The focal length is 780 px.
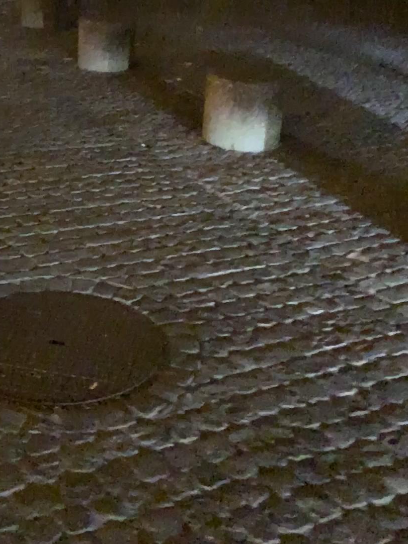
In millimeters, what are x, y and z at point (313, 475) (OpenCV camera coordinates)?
(283, 527, 2129)

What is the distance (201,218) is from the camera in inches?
146

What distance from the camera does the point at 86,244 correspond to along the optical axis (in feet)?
10.8

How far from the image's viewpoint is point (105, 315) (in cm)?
275

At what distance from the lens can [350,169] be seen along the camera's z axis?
4.52m

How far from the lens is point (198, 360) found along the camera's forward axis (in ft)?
8.46

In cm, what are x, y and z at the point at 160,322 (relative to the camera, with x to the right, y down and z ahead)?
(-15, 18, 276)

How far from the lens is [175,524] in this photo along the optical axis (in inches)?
75.2

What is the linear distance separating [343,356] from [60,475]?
111 centimetres

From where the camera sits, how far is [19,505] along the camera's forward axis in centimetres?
190

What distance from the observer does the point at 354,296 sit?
3126 millimetres

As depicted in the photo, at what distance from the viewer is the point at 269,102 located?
4.83 metres

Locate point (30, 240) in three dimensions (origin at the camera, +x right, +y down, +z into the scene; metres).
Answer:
(-0.73, -0.13, 3.26)
